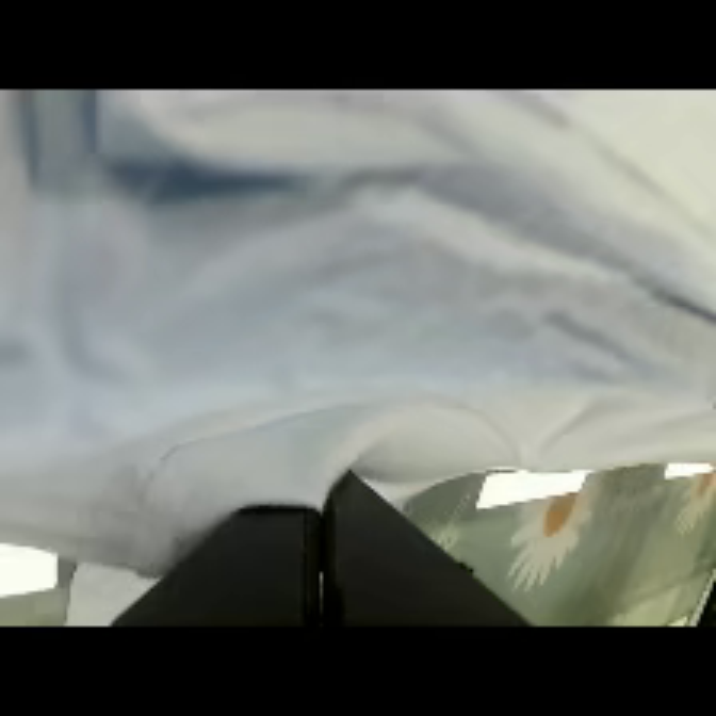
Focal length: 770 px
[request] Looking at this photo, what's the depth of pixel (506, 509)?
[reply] 46.7 centimetres.
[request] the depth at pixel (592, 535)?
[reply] 58.3 centimetres.
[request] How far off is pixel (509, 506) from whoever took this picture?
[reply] 47.0 centimetres.
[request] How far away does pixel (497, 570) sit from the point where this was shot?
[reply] 49.1 centimetres.
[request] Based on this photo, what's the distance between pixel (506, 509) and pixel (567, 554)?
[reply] 12.7 centimetres.
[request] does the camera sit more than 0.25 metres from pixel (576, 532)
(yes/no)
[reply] Yes.
